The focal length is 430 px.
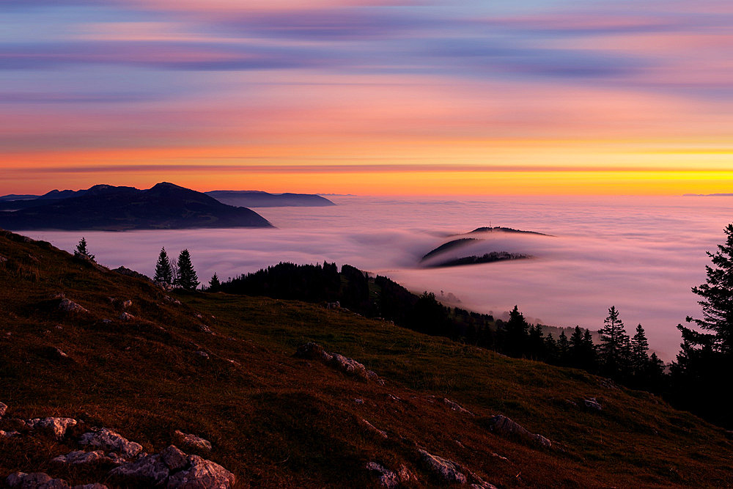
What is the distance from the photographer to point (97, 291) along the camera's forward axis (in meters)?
27.8

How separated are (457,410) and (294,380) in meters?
9.28

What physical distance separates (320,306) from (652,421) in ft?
124

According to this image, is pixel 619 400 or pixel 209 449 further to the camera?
pixel 619 400

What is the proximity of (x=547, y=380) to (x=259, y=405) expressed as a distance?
2819 cm

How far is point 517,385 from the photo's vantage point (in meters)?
32.5

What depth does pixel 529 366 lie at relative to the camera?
3838cm

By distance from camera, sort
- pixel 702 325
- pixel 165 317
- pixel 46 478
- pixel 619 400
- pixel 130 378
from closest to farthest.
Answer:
1. pixel 46 478
2. pixel 130 378
3. pixel 165 317
4. pixel 619 400
5. pixel 702 325

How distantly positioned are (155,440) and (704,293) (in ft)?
191

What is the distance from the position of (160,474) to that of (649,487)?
19.0 metres

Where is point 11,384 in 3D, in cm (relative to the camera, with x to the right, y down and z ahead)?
(-1014, 400, 1222)

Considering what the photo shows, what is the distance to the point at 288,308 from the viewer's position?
49.0 metres

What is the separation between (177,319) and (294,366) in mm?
8150

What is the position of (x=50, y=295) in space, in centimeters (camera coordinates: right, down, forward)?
(-1618, 262, 2189)

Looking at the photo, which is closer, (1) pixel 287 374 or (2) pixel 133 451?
(2) pixel 133 451

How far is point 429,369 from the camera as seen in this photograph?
109 feet

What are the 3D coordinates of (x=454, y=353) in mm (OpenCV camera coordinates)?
(8203, 10143, 39750)

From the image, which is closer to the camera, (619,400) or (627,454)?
(627,454)

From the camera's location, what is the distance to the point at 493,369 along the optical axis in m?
35.8

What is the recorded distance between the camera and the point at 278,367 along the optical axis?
22.4 meters

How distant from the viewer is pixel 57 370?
13883mm

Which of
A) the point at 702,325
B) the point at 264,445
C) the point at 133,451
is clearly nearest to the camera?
the point at 133,451

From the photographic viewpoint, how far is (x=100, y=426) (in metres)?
10.0
